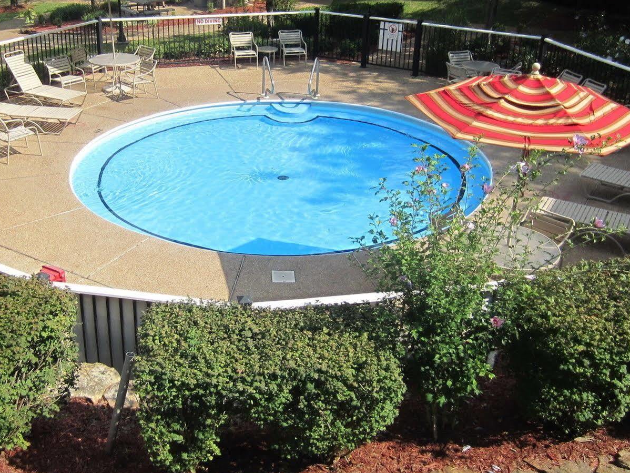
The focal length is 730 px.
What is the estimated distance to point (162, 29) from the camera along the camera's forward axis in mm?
22351

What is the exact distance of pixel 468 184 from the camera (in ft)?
40.9

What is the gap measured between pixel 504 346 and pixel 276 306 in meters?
1.81

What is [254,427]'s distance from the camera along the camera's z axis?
5836 mm

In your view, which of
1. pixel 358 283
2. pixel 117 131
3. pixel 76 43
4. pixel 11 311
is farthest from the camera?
pixel 76 43

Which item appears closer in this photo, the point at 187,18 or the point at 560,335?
the point at 560,335

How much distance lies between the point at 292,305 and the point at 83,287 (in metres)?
1.88

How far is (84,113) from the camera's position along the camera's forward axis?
1406 centimetres

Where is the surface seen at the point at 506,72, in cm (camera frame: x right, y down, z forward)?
(385, -331, 1479)

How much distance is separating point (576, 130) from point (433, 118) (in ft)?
5.99

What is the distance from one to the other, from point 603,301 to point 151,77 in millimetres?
12796

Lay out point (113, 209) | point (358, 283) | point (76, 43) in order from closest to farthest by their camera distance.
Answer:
point (358, 283) < point (113, 209) < point (76, 43)

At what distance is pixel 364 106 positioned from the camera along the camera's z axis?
15.0m

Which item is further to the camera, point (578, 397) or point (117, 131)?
point (117, 131)

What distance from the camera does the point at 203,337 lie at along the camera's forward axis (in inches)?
208

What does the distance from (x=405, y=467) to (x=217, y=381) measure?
1.59 meters

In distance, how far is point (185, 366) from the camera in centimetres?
495

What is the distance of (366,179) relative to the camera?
41.7 ft

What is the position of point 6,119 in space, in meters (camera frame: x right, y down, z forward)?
(-5.63, -2.12, 12.75)

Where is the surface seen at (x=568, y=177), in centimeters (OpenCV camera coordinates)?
(397, -94, 1175)

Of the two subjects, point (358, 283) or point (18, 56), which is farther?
point (18, 56)

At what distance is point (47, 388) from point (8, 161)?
7341mm

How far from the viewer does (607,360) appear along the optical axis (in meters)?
5.30
